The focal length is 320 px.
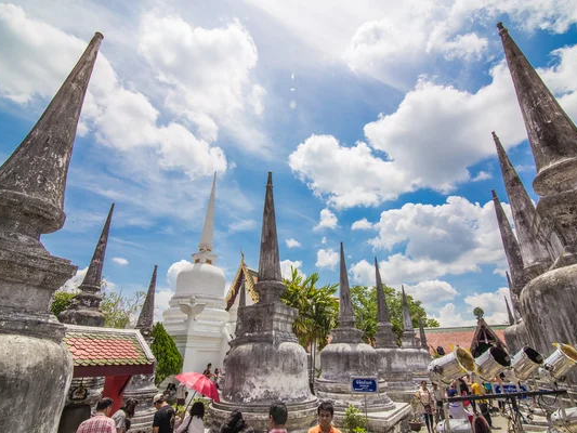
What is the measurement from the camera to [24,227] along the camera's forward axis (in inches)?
120

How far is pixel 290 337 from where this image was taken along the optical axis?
7755mm

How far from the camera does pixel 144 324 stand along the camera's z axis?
13.5 metres

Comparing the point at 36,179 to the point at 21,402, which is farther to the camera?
the point at 36,179

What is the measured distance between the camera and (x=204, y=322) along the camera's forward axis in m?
26.7

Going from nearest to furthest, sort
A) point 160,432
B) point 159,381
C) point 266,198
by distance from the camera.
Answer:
point 160,432 < point 266,198 < point 159,381

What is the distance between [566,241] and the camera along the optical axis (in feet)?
11.1

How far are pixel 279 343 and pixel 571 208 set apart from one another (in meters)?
5.88

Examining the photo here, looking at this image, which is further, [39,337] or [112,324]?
[112,324]

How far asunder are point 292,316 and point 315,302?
1436 centimetres

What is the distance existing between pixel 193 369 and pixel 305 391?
64.5 feet

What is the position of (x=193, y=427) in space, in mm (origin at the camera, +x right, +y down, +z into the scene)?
(-1766, 3917, 5967)

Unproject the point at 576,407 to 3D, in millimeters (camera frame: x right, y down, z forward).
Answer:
(2553, 1695, 2792)

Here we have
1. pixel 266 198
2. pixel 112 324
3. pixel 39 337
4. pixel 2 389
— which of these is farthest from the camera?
pixel 112 324

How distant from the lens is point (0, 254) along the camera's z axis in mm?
2639

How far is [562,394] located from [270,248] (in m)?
6.22

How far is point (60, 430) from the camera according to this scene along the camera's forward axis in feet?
18.1

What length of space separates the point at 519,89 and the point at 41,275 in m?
6.01

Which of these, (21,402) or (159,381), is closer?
(21,402)

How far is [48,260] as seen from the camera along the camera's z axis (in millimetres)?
2919

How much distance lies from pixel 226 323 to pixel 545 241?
87.2 ft

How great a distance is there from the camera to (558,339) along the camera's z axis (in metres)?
3.08

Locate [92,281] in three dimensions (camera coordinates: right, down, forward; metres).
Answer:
(-6.51, 2.19, 10.74)
